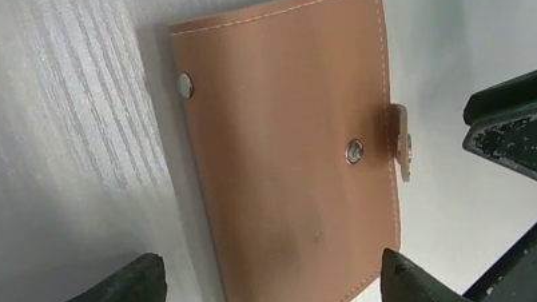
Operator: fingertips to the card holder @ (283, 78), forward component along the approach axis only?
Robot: About 0.041 m.
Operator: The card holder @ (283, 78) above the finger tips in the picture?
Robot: Yes.
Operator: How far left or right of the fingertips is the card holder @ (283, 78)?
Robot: That's 0.004 m to the right.
